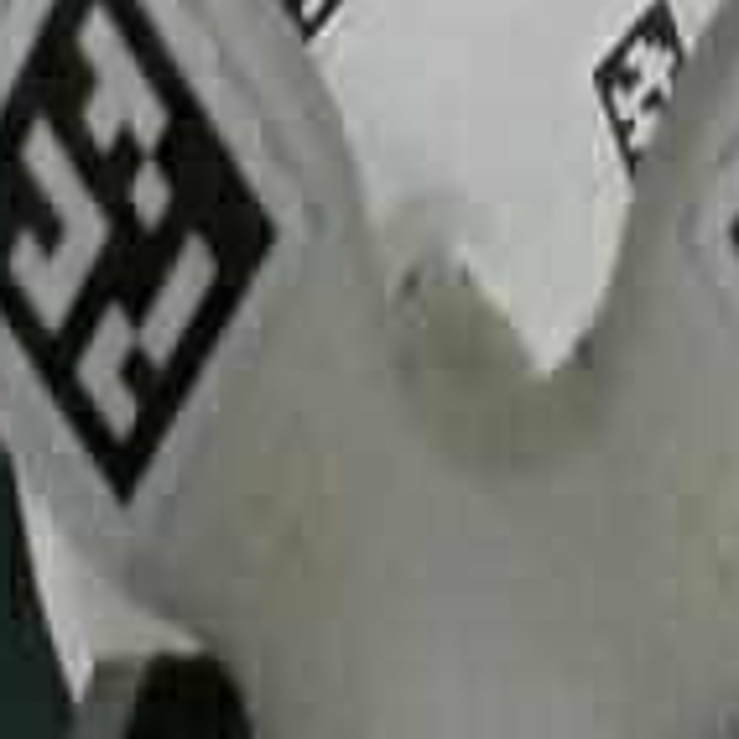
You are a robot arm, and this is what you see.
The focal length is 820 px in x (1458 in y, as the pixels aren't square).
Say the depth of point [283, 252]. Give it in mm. 64 mm
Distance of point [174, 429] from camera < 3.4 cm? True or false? False
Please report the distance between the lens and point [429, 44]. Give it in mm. 196 mm
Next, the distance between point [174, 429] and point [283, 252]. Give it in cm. 1.2 cm
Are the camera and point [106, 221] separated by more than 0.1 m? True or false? False
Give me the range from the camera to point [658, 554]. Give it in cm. 6.8 cm
